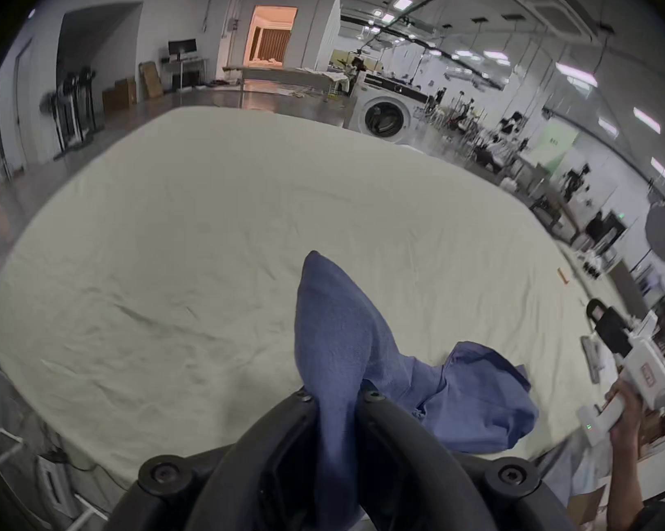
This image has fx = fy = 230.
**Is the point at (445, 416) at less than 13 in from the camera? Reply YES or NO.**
YES.

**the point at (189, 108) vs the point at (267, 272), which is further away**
That's the point at (189, 108).

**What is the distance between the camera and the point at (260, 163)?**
Around 21.0 in.

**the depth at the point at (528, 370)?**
Around 12.6 in.

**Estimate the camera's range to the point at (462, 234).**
Around 21.6 in.

